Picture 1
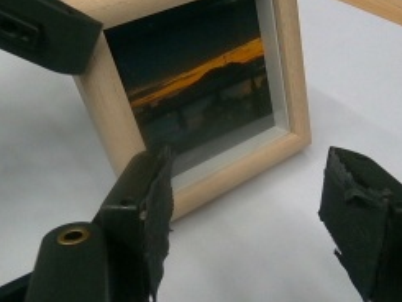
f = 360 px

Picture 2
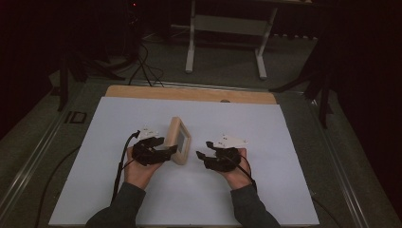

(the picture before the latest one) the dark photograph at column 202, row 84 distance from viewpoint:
19.2 centimetres.
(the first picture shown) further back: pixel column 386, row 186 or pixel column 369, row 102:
Pixel column 369, row 102.
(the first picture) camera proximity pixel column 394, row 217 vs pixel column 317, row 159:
Pixel column 394, row 217.
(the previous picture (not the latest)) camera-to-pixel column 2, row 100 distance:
28.8 centimetres.
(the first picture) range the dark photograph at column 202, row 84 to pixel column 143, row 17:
4.8 centimetres.
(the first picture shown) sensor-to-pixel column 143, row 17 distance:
15.9 centimetres.
